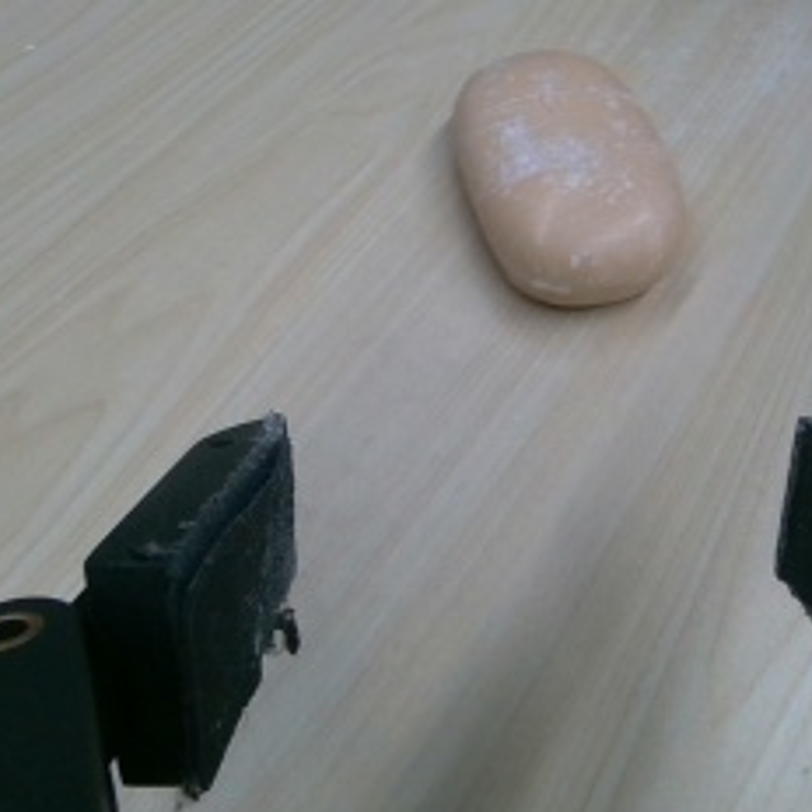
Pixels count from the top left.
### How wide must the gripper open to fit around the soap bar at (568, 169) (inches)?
2.2 inches

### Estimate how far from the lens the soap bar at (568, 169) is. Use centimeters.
20.0 centimeters

